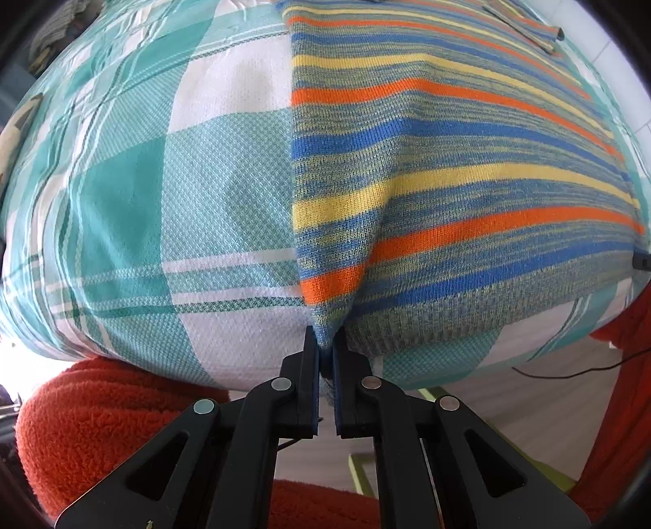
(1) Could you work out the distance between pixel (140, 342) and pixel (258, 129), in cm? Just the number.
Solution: 12.2
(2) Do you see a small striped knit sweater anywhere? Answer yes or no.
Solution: yes
